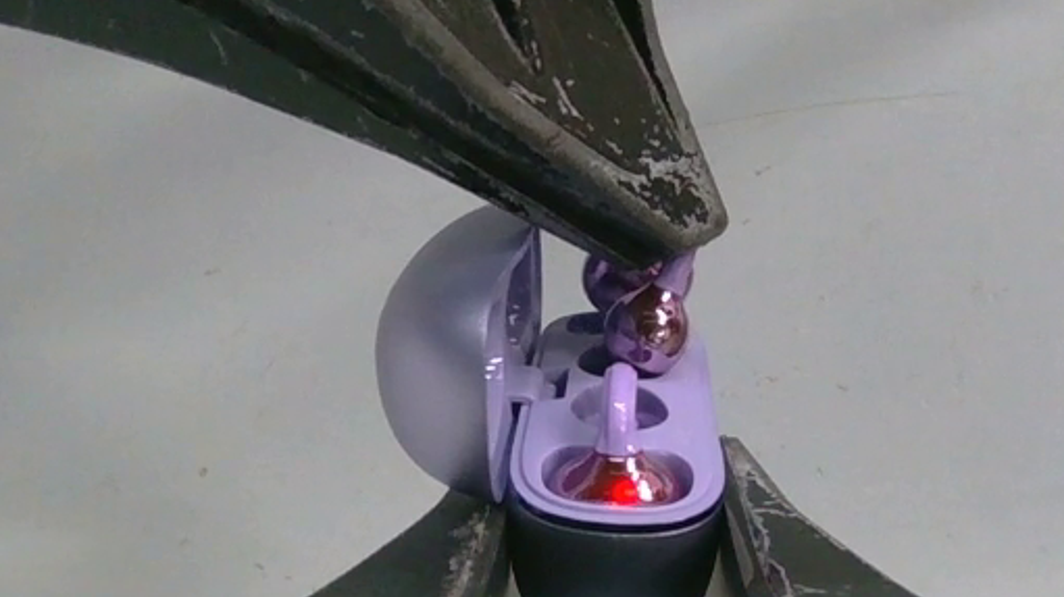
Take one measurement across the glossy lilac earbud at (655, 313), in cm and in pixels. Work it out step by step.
Real span ≈ 1.1 cm
Edge pixels: (609, 310), (686, 316)
Apparent span = √((686 − 609)² + (316 − 310)²) = 77 px
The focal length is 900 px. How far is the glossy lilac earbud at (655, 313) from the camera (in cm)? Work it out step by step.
Depth = focal length × real span ÷ apparent span = 900 × 1.1 ÷ 77 = 12.9 cm
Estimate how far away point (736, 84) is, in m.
0.43
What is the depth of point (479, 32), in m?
0.10
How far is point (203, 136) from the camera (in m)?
0.49
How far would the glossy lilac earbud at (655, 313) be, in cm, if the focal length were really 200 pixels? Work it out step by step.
Depth = focal length × real span ÷ apparent span = 200 × 1.1 ÷ 77 = 2.9 cm
